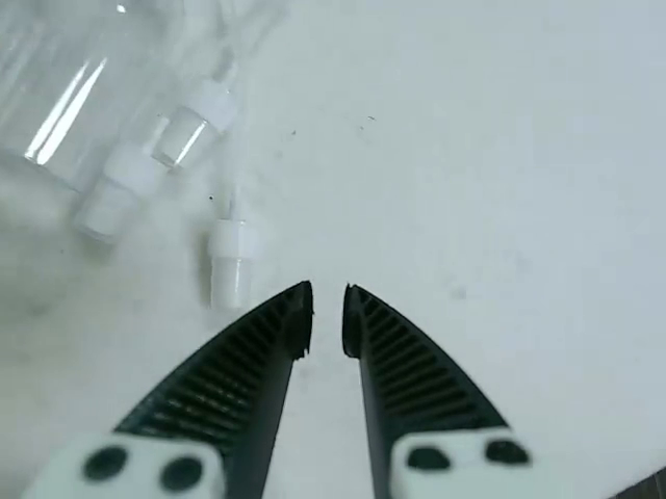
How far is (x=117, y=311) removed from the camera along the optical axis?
0.21 metres

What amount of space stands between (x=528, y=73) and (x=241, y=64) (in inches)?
6.54

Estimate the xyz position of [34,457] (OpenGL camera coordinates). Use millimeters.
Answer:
(-134, -90, -203)

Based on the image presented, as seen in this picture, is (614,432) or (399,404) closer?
(399,404)

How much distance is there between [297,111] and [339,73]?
1.28 inches

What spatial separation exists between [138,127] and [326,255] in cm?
10.7

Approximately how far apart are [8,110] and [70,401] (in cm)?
13.2

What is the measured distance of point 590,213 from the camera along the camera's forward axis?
28.5 cm

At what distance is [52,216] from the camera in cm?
20.9

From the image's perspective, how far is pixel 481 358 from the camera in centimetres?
26.2

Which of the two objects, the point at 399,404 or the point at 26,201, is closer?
the point at 399,404

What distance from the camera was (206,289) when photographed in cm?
22.5

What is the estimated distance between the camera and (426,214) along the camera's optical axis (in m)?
0.26

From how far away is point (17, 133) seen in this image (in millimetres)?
207

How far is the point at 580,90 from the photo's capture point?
0.943 ft

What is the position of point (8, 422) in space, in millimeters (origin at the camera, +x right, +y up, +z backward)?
(-144, -74, -201)

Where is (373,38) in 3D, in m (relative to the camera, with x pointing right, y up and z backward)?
(0.016, 0.114, -0.254)

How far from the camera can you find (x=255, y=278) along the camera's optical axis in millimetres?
231

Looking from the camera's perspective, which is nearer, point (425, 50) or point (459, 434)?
point (459, 434)

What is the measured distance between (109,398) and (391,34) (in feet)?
0.76

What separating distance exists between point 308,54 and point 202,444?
0.699 ft
